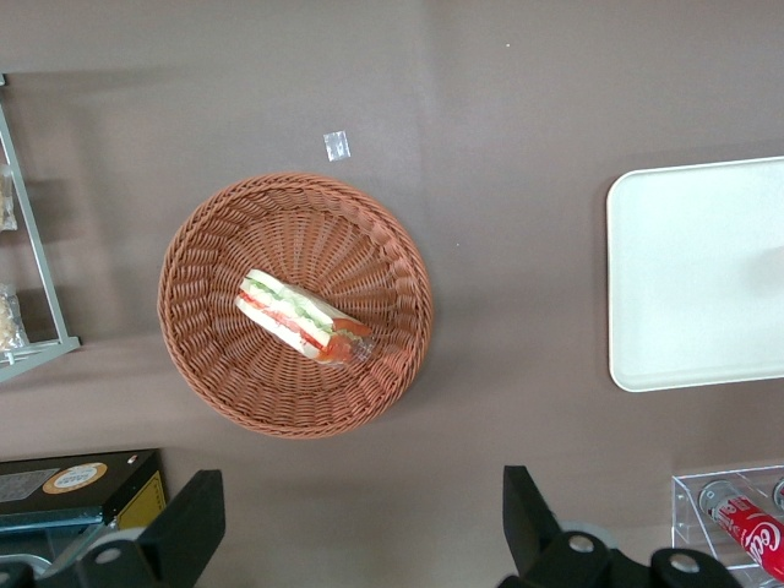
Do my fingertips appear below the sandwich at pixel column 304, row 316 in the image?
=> Yes.
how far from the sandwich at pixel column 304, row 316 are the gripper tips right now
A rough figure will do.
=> About 31cm.
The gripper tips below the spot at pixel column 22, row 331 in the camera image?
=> Yes.
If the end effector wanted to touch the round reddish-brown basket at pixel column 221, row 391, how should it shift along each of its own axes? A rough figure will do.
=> Left by 18cm; down by 11cm; forward by 36cm.
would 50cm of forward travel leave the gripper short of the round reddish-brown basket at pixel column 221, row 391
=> No.
